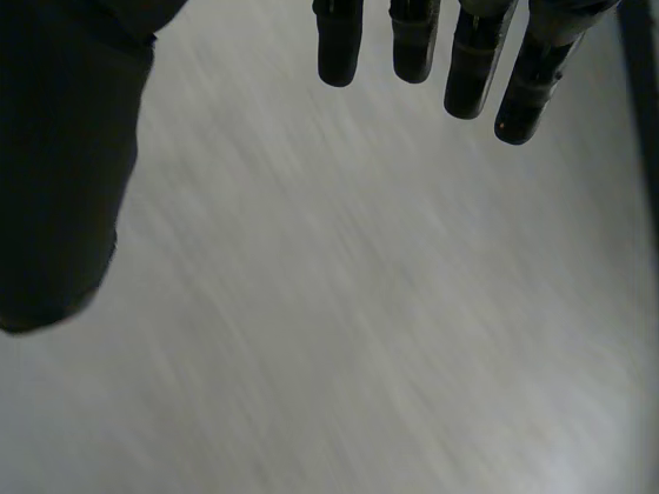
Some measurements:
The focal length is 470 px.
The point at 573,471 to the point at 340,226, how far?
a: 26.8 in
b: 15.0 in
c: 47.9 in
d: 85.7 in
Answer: c
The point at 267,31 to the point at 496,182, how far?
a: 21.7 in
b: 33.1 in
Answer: a
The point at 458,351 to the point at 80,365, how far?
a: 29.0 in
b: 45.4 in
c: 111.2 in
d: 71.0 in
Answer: a
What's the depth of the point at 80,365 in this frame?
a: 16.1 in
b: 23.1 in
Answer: b
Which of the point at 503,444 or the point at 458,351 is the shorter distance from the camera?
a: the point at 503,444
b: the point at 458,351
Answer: b
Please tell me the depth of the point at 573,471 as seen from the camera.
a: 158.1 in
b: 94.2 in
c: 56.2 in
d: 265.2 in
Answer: c
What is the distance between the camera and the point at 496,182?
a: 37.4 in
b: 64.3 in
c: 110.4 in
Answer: a
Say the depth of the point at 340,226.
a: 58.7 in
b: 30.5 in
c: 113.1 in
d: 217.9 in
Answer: b
